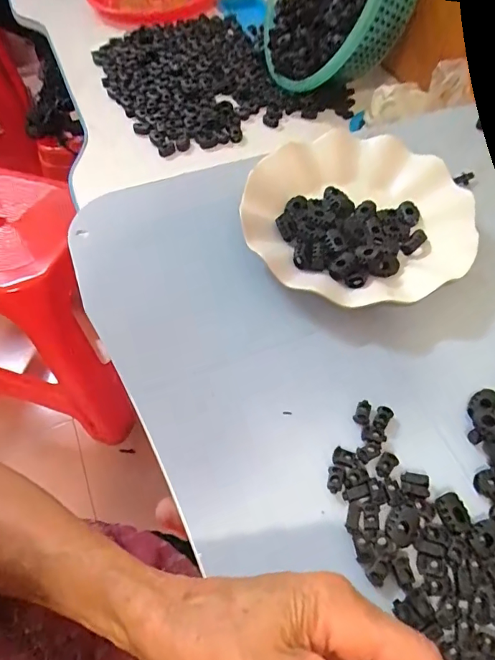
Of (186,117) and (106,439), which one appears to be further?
(106,439)

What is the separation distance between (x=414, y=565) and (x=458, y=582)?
0.023m

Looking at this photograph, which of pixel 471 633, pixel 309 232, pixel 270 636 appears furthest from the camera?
pixel 309 232

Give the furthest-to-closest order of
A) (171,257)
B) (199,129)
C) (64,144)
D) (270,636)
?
(64,144), (199,129), (171,257), (270,636)

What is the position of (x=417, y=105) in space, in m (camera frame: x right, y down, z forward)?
(0.190, -0.250, 0.502)

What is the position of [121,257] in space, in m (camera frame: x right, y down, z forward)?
(-0.123, -0.071, 0.441)

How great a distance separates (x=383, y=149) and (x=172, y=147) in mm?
279

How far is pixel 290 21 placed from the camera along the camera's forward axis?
59.4 cm

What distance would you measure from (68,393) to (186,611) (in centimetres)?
82.0

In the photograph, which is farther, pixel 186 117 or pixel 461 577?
pixel 186 117

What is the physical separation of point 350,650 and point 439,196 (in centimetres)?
32.9

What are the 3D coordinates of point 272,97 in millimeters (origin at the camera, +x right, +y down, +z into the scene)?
(33, -308, 595)

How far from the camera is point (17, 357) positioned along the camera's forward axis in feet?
4.747

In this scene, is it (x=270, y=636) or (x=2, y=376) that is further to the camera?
(x=2, y=376)

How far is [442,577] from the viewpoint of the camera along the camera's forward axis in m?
0.240

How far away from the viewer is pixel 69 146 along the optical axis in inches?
36.38

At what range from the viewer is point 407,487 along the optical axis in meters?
0.265

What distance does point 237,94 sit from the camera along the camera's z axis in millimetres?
601

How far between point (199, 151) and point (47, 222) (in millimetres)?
323

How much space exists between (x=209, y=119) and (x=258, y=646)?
1.816 feet

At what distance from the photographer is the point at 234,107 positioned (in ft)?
1.919

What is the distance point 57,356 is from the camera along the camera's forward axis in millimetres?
860

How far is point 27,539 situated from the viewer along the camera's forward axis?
0.246m
